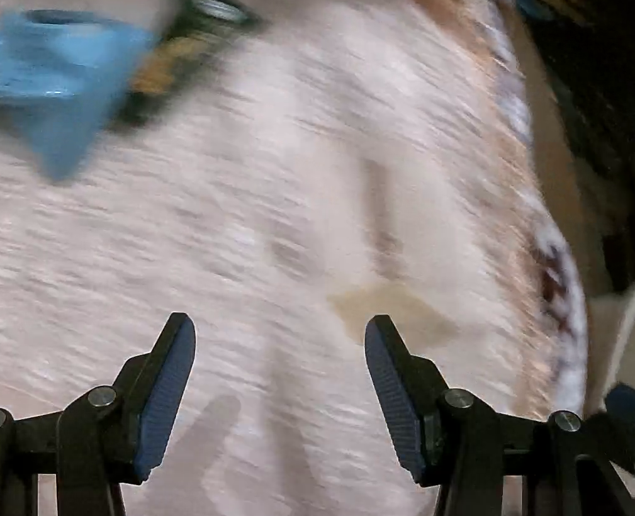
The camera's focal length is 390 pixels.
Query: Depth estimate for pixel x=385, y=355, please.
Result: 0.103m
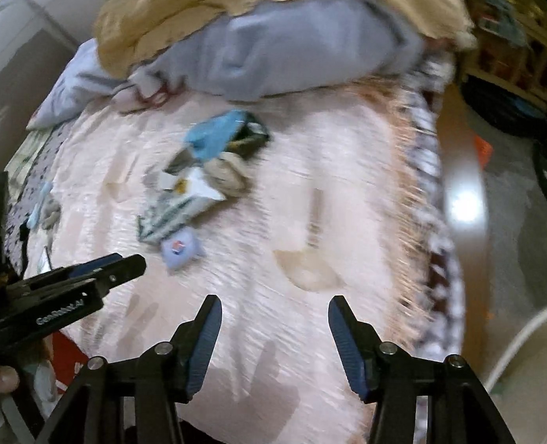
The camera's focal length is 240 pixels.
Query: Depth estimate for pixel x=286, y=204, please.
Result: 0.261m
